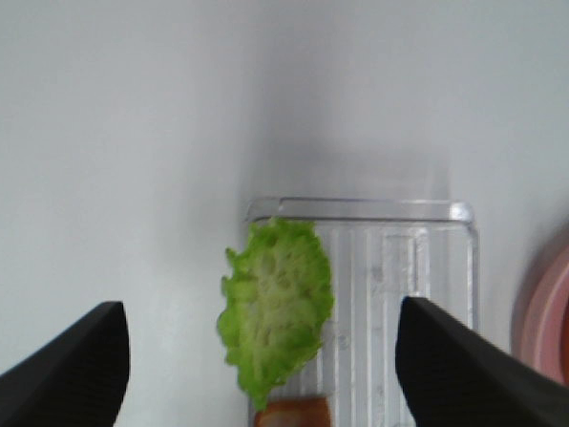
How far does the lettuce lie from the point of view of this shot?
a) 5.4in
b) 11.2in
b) 11.2in

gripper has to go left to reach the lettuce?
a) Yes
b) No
b) No

